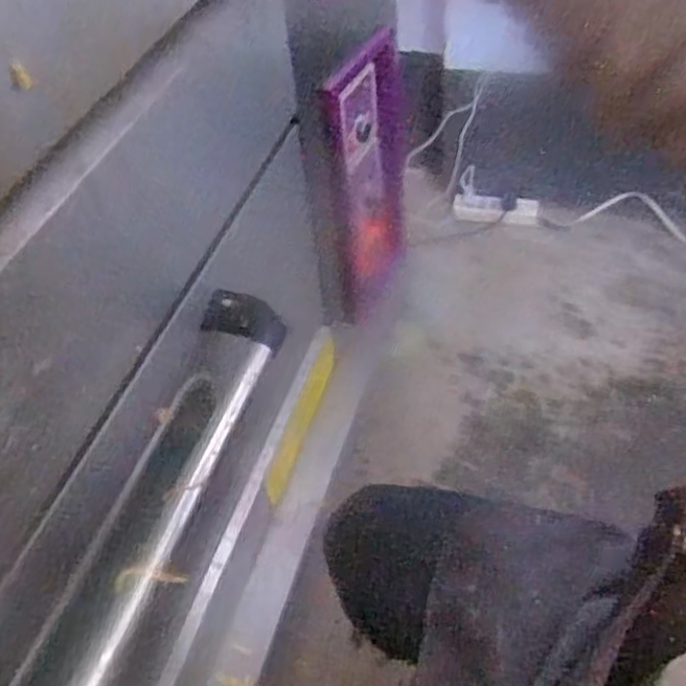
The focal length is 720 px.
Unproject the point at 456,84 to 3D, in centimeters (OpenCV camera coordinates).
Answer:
(22.8, -52.1, 145.0)

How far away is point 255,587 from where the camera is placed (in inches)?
34.78

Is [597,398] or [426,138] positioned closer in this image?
[597,398]

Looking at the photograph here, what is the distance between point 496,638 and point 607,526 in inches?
6.12

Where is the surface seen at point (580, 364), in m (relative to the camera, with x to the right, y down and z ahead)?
(0.441, 0.040, 1.337)

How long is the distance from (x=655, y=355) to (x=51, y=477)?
45.51 inches

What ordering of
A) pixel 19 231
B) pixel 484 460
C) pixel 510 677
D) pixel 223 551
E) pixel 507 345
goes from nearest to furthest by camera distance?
pixel 19 231, pixel 510 677, pixel 223 551, pixel 484 460, pixel 507 345

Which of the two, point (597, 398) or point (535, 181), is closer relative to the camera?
point (597, 398)

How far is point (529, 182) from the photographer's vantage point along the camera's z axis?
1553 mm

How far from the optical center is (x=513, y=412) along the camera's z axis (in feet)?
4.150

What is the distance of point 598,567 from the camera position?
0.672 metres

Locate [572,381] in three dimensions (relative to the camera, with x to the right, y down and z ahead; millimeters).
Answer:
(418, 69, 1312)

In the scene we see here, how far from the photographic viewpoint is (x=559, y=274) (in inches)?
58.19

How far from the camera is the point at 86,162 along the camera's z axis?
0.463 m

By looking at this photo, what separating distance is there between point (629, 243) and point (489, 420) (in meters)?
0.550

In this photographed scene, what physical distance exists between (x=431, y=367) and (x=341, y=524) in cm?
58.6

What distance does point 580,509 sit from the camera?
114.0 centimetres

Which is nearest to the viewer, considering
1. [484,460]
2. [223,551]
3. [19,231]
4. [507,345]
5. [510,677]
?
[19,231]

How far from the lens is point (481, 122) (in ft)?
4.823

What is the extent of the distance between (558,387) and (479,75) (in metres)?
0.637

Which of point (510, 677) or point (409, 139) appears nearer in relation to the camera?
point (510, 677)

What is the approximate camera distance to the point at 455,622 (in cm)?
70.2

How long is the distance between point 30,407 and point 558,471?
36.31 inches
